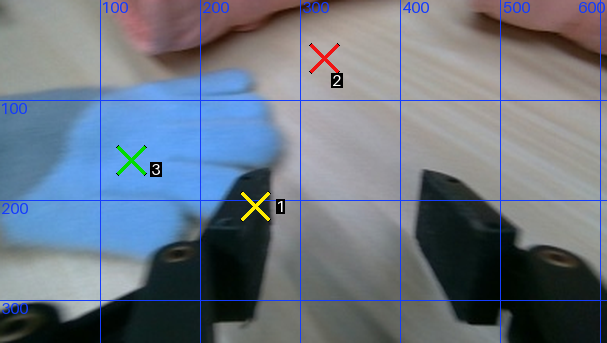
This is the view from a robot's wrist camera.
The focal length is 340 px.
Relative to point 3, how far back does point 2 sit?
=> 28mm
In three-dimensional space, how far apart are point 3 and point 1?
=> 79mm
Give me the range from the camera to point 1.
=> 76mm
